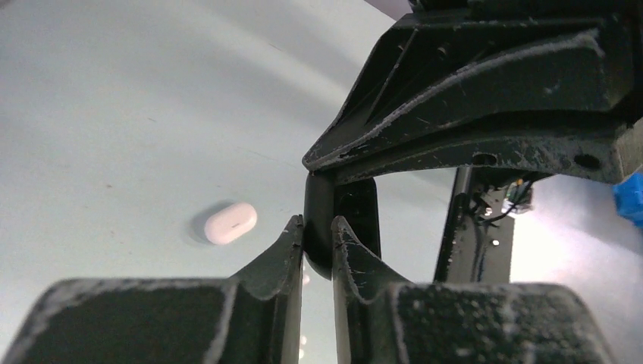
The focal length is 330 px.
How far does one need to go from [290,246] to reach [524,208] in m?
0.647

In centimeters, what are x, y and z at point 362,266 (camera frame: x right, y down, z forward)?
(1.0, 2.3, 8.8)

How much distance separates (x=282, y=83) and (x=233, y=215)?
245 mm

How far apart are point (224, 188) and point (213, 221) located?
0.056 metres

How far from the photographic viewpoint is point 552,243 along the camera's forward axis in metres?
0.611

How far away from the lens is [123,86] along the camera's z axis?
443 mm

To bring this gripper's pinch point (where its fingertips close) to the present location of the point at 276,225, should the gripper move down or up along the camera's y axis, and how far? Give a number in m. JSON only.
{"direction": "down", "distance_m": 0.040}

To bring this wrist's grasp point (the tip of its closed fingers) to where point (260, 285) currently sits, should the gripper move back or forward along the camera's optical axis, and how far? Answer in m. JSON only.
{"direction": "back", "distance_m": 0.075}

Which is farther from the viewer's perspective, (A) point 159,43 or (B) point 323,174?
(A) point 159,43

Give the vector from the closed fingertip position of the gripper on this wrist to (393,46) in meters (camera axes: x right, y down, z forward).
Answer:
(0.035, -0.084, 0.005)

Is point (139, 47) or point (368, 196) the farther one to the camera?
point (139, 47)

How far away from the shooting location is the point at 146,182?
408mm

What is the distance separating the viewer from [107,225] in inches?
14.79

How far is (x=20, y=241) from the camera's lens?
343mm

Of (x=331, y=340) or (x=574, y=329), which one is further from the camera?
(x=331, y=340)

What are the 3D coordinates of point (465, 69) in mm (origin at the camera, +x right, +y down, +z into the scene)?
(45, -36, 102)

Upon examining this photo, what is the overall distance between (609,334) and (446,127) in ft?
2.320

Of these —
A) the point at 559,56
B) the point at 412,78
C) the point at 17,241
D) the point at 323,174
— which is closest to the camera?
the point at 559,56

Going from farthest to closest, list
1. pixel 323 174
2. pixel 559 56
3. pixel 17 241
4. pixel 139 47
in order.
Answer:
1. pixel 139 47
2. pixel 17 241
3. pixel 323 174
4. pixel 559 56

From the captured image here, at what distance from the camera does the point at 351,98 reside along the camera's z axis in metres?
0.160

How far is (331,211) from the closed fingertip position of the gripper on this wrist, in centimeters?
0.8

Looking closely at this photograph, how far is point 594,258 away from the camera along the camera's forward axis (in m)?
0.635

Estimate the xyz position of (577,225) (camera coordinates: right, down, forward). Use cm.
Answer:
(51.3, 8.7, 65.3)

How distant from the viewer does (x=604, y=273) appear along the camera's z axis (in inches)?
24.77

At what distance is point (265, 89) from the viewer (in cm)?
52.0

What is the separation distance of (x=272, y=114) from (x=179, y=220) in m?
0.209

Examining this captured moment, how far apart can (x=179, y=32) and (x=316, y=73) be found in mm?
226
